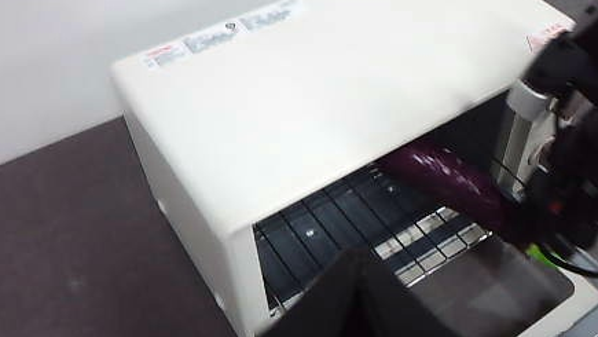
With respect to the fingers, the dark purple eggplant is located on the right.
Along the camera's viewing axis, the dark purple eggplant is 0.49 m out.
